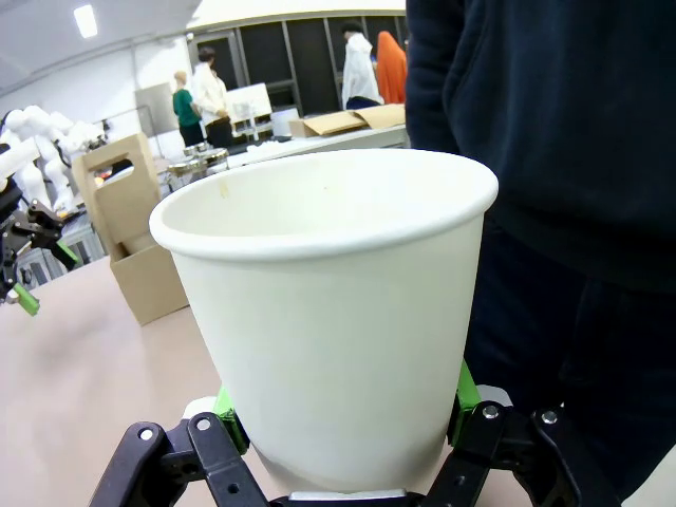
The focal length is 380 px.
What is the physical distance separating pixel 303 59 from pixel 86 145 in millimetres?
4745

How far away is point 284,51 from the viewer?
5387mm

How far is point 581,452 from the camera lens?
75 mm

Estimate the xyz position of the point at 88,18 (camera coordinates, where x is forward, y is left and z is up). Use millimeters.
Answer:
(2809, 2599, 2543)

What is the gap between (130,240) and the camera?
49.5cm

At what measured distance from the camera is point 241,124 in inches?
173.81

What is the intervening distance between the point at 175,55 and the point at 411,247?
603.3cm

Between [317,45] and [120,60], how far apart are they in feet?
10.113

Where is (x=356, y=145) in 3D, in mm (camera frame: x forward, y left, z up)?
(1553, -76, 488)

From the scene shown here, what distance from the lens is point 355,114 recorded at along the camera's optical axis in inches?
65.58

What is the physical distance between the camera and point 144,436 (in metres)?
0.090

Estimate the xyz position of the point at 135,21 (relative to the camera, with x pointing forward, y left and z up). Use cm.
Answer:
(365.3, 251.0, 299.3)

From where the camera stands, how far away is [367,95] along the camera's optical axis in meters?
3.086

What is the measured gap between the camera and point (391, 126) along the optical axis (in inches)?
64.15

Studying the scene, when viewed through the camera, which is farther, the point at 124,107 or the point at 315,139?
the point at 124,107

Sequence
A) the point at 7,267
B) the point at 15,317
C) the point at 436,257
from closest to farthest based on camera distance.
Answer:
the point at 436,257, the point at 7,267, the point at 15,317

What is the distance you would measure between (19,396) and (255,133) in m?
4.583

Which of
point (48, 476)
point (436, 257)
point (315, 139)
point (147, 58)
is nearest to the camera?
point (436, 257)

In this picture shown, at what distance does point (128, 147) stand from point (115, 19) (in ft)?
14.889

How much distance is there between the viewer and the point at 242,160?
57.63 inches

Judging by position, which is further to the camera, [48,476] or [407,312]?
[48,476]

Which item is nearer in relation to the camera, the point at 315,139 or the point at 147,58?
the point at 315,139

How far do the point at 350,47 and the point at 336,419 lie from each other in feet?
11.109
